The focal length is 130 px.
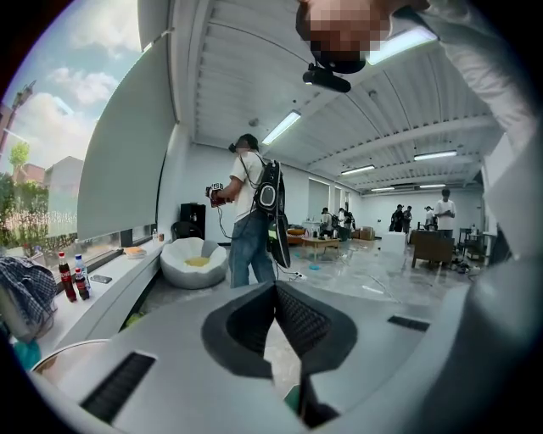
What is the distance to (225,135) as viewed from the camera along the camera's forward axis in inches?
110.62

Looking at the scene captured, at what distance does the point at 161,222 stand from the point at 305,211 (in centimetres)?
419.1

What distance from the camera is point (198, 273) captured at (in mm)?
1198

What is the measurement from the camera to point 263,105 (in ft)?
6.180

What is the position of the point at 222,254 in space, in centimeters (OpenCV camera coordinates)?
(-67.3, 50.1, 166.5)

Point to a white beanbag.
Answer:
[195,261]

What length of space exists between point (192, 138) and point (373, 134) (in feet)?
14.113

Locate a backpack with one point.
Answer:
[268, 197]

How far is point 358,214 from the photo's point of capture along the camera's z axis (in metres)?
4.991

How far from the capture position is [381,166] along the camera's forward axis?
348.7 centimetres

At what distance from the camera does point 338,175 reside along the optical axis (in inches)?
188.33

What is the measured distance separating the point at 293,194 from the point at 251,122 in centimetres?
275.9

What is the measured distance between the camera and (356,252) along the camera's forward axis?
120.66 inches

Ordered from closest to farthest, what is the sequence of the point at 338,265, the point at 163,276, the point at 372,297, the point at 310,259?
the point at 372,297
the point at 163,276
the point at 338,265
the point at 310,259

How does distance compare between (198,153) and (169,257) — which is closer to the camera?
(169,257)

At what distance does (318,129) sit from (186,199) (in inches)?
139.40

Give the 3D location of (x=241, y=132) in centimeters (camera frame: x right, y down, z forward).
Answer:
(-73.5, -209.5, 273.2)

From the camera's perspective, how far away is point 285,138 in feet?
9.636
